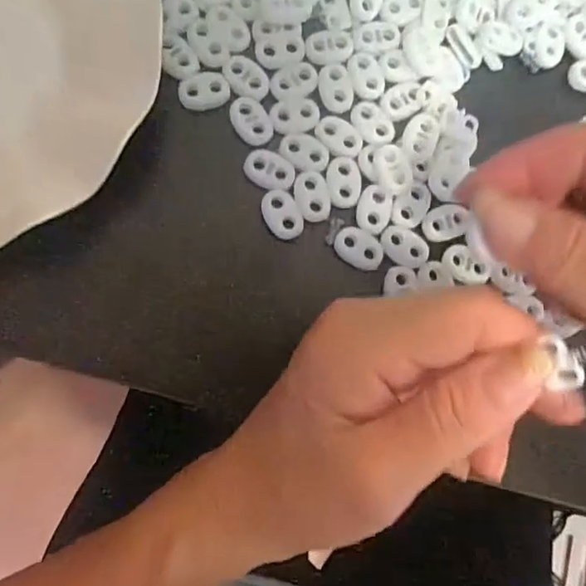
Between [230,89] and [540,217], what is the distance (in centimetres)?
14.4

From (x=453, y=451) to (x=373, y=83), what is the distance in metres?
0.170

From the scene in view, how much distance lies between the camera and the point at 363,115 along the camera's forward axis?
0.802 feet

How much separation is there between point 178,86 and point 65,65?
0.048m

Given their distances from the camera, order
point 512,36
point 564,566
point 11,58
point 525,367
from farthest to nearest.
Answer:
1. point 564,566
2. point 512,36
3. point 11,58
4. point 525,367

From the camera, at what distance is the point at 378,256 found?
23.7 centimetres

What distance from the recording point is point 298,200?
0.235m

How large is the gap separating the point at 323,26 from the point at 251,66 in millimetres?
40

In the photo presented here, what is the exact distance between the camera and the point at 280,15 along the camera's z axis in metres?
0.240

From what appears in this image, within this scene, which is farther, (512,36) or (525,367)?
(512,36)

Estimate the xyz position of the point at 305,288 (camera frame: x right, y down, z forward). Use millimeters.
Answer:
(5, -2, 238)

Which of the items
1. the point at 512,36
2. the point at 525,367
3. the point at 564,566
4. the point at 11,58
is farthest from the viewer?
the point at 564,566

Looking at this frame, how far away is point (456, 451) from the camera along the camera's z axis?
0.153 metres

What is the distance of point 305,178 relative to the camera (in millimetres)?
236

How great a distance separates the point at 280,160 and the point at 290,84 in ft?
0.120

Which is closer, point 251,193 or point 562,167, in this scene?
point 562,167

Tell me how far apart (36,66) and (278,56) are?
0.344ft

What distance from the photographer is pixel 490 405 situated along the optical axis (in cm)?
15.4

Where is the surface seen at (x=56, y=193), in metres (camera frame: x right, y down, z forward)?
(-0.094, -0.039, 0.214)

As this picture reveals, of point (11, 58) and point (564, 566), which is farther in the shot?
point (564, 566)

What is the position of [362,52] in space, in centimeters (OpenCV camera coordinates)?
(3.2, -11.1, 24.8)

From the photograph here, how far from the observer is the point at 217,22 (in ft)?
0.783

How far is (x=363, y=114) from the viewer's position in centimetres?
24.4
